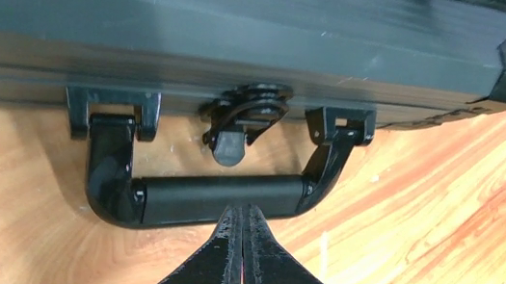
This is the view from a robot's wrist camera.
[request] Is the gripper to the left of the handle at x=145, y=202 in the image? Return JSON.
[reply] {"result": false}
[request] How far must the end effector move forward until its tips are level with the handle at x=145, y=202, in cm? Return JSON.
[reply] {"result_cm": 2.6}
